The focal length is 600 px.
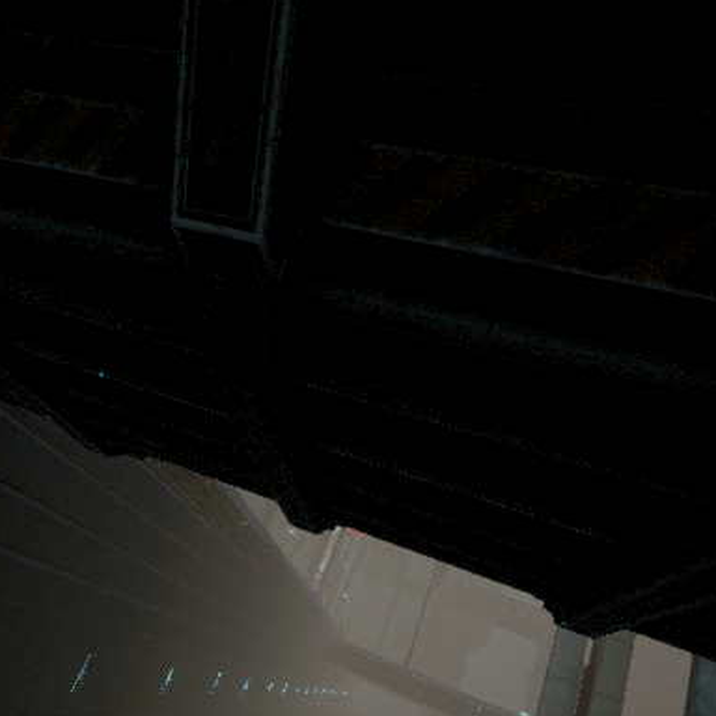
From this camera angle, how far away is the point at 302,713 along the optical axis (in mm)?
49369

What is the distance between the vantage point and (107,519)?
12.0 m

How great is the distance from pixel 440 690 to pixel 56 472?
4711 cm

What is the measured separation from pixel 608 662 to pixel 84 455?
16923mm

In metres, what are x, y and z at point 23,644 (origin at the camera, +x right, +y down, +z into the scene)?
(-6.59, 5.65, 10.53)

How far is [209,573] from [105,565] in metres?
6.96

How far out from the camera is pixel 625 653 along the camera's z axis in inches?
744

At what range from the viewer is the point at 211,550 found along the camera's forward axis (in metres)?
18.5

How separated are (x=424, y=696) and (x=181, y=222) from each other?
5499 centimetres

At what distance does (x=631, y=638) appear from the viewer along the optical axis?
1913cm

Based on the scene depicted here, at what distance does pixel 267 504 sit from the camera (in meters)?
39.2

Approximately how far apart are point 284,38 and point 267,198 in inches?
11.8

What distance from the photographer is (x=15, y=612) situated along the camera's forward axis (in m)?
10.1

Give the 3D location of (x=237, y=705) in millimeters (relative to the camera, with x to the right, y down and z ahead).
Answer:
(-6042, 17441, 27906)

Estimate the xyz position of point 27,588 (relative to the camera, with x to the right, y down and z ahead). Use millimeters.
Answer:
(-6109, 4255, 9963)

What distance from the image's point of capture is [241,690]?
27837 mm

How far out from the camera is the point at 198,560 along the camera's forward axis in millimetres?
17631
